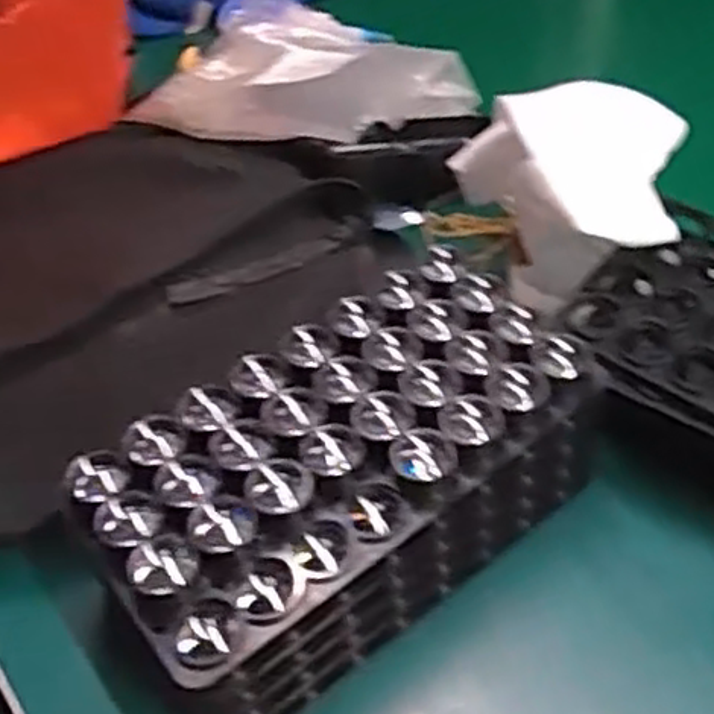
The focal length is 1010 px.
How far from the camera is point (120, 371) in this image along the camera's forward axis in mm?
497

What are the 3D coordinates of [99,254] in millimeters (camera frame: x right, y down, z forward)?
(-134, -54, 530)

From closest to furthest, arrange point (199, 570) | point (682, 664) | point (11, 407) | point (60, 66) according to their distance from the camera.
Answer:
point (199, 570), point (682, 664), point (11, 407), point (60, 66)

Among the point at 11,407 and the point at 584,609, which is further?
the point at 11,407

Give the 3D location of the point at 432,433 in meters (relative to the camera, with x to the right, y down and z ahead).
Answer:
(0.028, 0.028, 0.368)

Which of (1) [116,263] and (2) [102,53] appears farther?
(2) [102,53]

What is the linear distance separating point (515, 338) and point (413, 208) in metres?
0.20

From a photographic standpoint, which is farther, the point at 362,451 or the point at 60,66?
the point at 60,66

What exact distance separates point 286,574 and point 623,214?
0.20 m

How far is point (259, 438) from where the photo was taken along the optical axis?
375 millimetres

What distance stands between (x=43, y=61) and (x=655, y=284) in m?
0.38

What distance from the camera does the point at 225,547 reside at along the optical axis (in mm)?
348

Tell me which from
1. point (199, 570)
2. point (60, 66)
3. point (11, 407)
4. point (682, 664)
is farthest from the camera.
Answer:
point (60, 66)

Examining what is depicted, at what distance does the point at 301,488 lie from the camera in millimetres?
361

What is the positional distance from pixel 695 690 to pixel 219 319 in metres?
0.27

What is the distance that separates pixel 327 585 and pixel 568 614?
13.0 centimetres

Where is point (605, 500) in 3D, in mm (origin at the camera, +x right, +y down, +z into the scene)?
(109, 62, 438)

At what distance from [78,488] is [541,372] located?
176 millimetres

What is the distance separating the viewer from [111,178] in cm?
54.6

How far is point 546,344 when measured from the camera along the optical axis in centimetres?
39.3

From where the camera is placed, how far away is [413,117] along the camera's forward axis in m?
0.60

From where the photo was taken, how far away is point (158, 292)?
19.37 inches

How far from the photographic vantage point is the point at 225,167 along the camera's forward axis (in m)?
0.56
